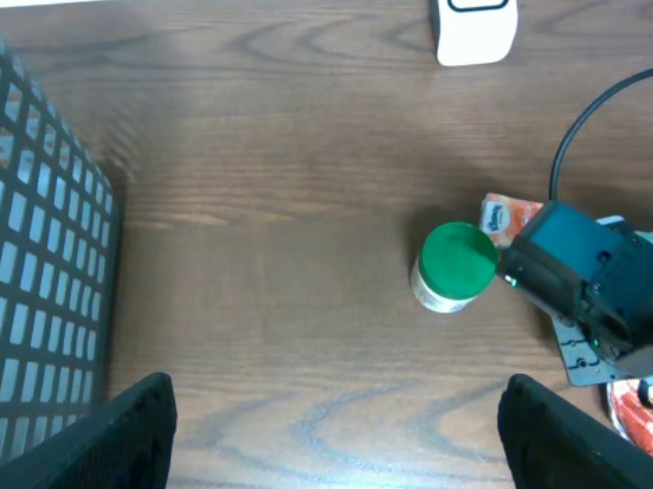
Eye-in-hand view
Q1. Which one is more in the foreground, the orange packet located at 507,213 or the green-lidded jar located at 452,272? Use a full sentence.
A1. Of the orange packet located at 507,213 and the green-lidded jar located at 452,272, the camera is closer to the green-lidded jar.

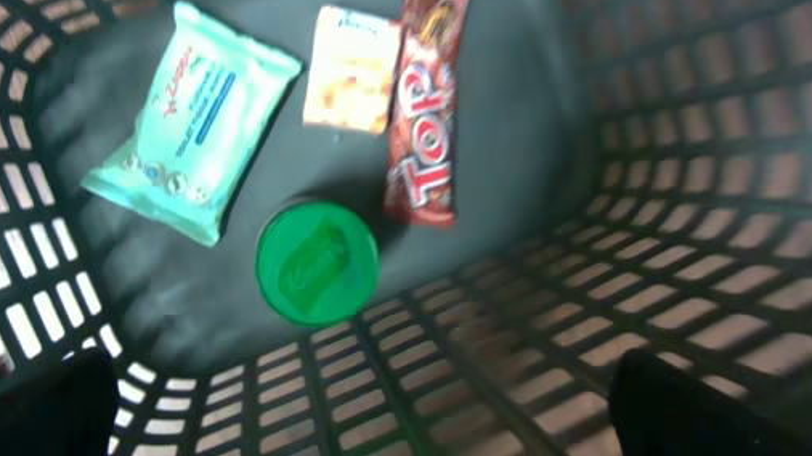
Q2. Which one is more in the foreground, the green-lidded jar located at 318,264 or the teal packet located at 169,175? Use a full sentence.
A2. Of the green-lidded jar located at 318,264 and the teal packet located at 169,175, the camera is closer to the green-lidded jar.

